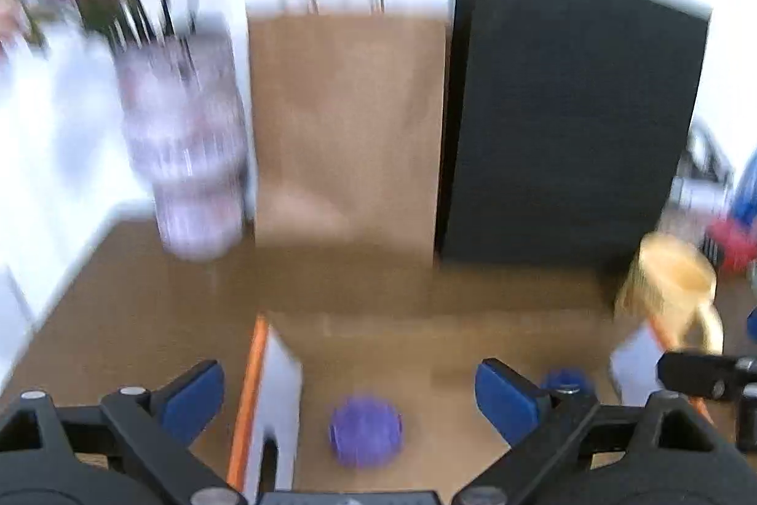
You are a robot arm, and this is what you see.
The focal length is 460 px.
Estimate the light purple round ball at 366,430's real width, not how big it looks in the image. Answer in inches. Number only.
2
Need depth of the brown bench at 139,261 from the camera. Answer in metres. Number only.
0.50
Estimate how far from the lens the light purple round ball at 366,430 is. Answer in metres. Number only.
0.32
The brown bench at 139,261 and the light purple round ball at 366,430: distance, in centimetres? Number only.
34
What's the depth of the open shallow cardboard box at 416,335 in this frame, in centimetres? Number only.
35
